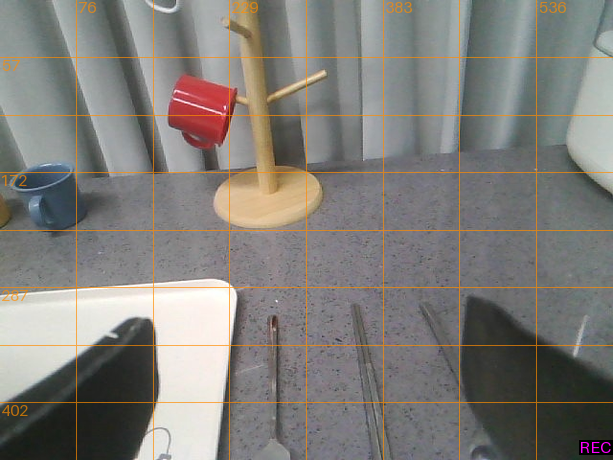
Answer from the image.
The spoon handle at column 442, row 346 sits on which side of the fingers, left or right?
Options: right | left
right
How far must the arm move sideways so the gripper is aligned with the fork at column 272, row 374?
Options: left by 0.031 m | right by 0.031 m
left by 0.031 m
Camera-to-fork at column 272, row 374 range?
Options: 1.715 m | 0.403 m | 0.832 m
0.403 m
